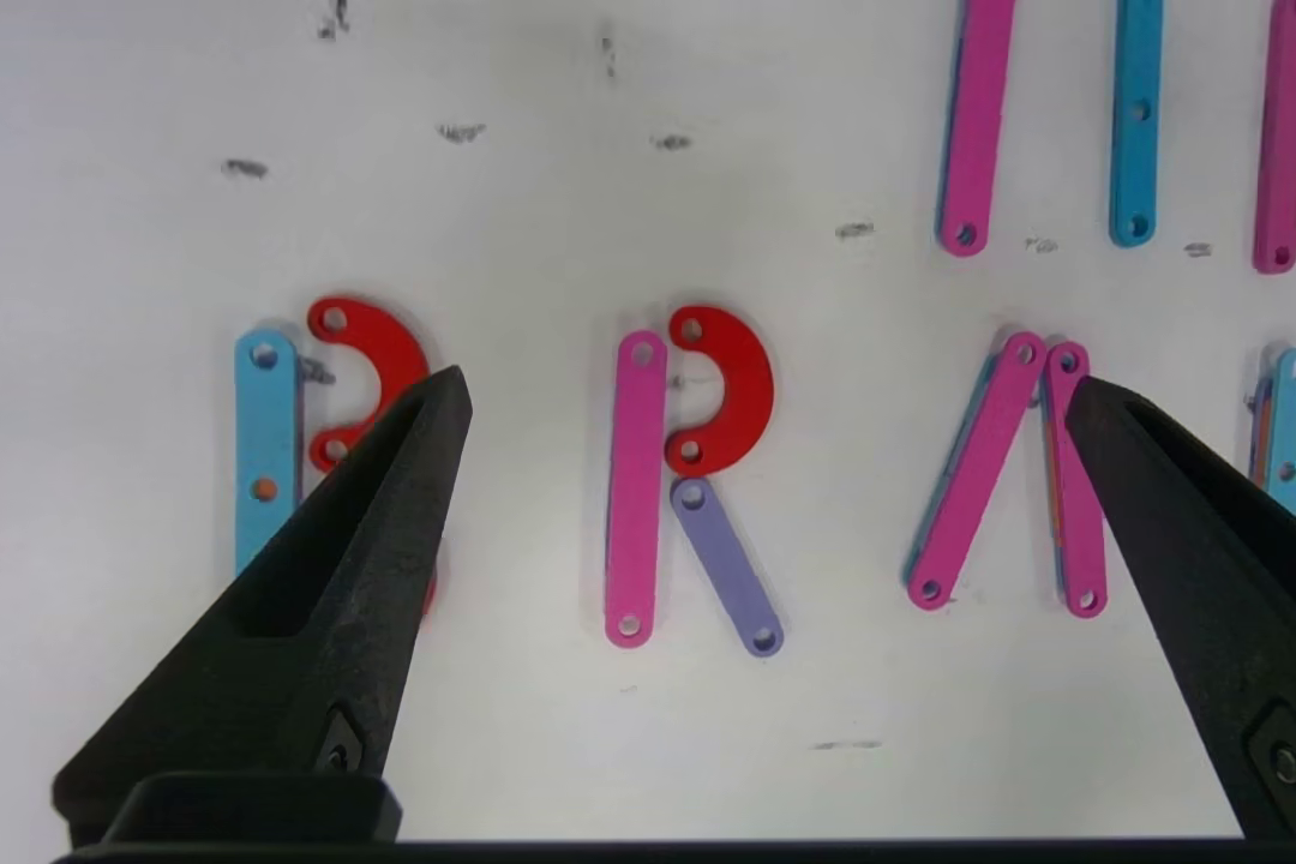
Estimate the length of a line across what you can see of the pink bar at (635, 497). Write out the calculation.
Real size ~ 13.1 cm
Edges: (627, 647), (644, 331)
Size in the image = sqrt((644 - 627)**2 + (647 - 331)**2) = 316 px
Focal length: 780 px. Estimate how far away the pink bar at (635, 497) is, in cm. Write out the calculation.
Distance from the camera = focal length * real size / size in the image = 780 * 13.1 / 316 = 32.3 cm
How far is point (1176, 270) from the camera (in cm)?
36.4
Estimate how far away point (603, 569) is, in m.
0.328
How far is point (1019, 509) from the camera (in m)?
0.361
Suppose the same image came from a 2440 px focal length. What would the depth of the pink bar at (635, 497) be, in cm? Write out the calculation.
Distance from the camera = focal length * real size / size in the image = 2440 * 13.1 / 316 = 101.2 cm
